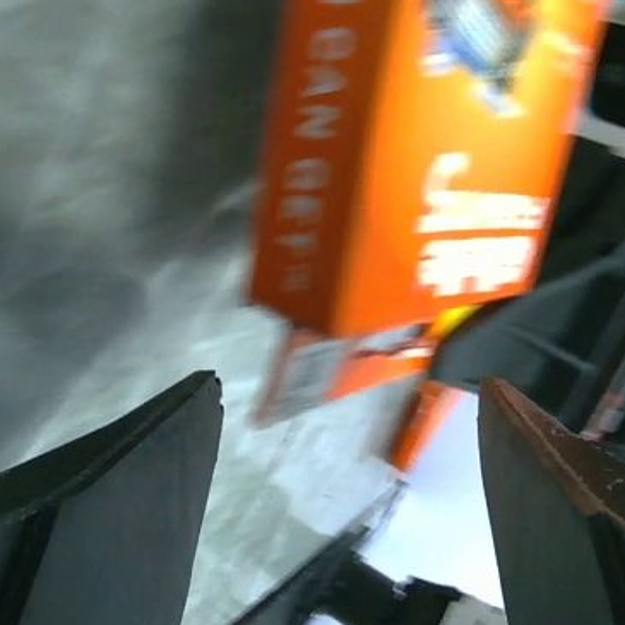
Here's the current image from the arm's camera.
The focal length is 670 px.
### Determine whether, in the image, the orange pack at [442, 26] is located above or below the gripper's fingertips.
above

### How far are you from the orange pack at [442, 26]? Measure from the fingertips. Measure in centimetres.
~7.7 cm

